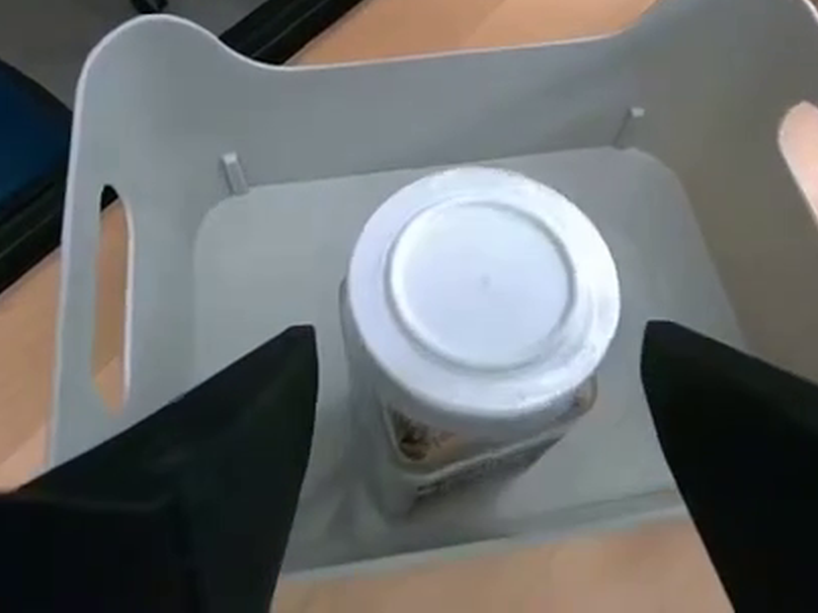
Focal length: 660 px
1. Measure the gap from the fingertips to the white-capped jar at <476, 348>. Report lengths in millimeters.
10
